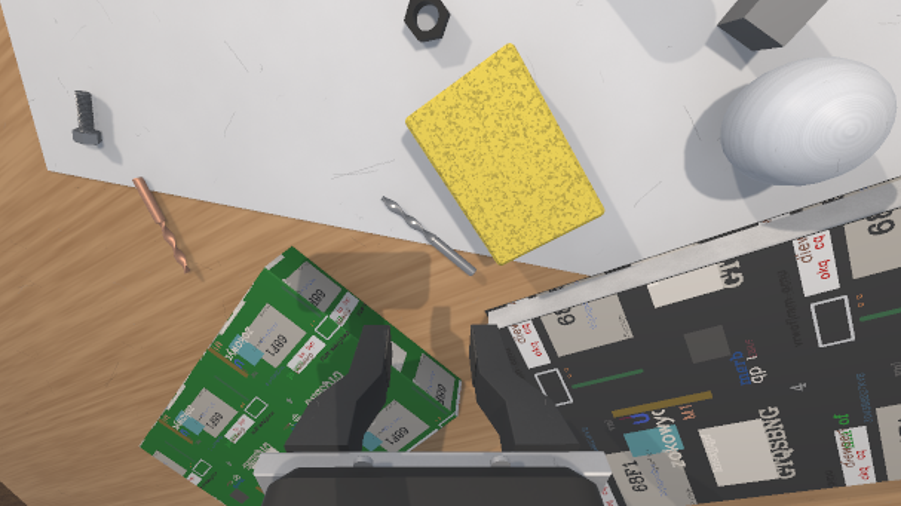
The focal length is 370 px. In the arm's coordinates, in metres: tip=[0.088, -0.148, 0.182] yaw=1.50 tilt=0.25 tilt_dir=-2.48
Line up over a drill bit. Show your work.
Drill bit: at (431, 238)
Spot straight below the gripper: (456, 242)
Gap right in the picture ≈ -0.014 m
Gap up in the picture ≈ 0.003 m
Picture right, in the arm's axes = (cos(yaw), sin(yaw)) = (cos(1.50), sin(1.50)) = (0.071, 0.997)
Picture up, in the arm's axes = (-sin(yaw), cos(yaw)) = (-0.997, 0.071)
Move = gap right × picture right + gap up × picture up = -0.014 × (0.071, 0.997) + 0.003 × (-0.997, 0.071) = (-0.004, -0.014) m
Goal = tip + move = (0.088, -0.148) + (-0.004, -0.014) = (0.084, -0.162) m
Length of the move = √((-0.004)² + (-0.014)²) = 0.015 m
Lined up before the move (within 0.02 m)? 0.015 < 0.02, so yes
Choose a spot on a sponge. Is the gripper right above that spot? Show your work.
Sponge: at (505, 158)
Spot straight below the gripper: (456, 242)
Gap right in the picture ≈ 0.026 m
Gap up in the picture ≈ 0.057 m
Picture right, in the arm's axes = (cos(yaw), sin(yaw)) = (cos(1.50), sin(1.50)) = (0.071, 0.997)
Picture up, in the arm's axes = (-sin(yaw), cos(yaw)) = (-0.997, 0.071)
Move = gap right × picture right + gap up × picture up = 0.026 × (0.071, 0.997) + 0.057 × (-0.997, 0.071) = (-0.055, 0.030) m
Goal = tip + move = (0.088, -0.148) + (-0.055, 0.030) = (0.033, -0.118) m
Length of the move = √((-0.055)² + 0.030²) = 0.063 m
Lined up (within 0.02 m)? 0.063 ≥ 0.02, so no
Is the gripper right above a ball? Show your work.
Ball: at (808, 120)
Spot straight below the gripper: (456, 242)
Gap right in the picture ≈ 0.133 m
Gap up in the picture ≈ 0.076 m
Picture right, in the arm's axes = (cos(yaw), sin(yaw)) = (cos(1.50), sin(1.50)) = (0.071, 0.997)
Picture up, in the arm's axes = (-sin(yaw), cos(yaw)) = (-0.997, 0.071)
Move = gap right × picture right + gap up × picture up = 0.133 × (0.071, 0.997) + 0.076 × (-0.997, 0.071) = (-0.066, 0.138) m
Goal = tip + move = (0.088, -0.148) + (-0.066, 0.138) = (0.022, -0.010) m
Length of the move = √((-0.066)² + 0.138²) = 0.153 m
Lined up (within 0.02 m)? 0.153 ≥ 0.02, so no
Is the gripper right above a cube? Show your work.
Cube: at (774, 9)
Spot straight below the gripper: (456, 242)
Gap right in the picture ≈ 0.127 m
Gap up in the picture ≈ 0.115 m
Picture right, in the arm's axes = (cos(yaw), sin(yaw)) = (cos(1.50), sin(1.50)) = (0.071, 0.997)
Picture up, in the arm's axes = (-sin(yaw), cos(yaw)) = (-0.997, 0.071)
Move = gap right × picture right + gap up × picture up = 0.127 × (0.071, 0.997) + 0.115 × (-0.997, 0.071) = (-0.106, 0.135) m
Goal = tip + move = (0.088, -0.148) + (-0.106, 0.135) = (-0.018, -0.013) m
Length of the move = √((-0.106)² + 0.135²) = 0.172 m
Lined up (within 0.02 m)? 0.172 ≥ 0.02, so no
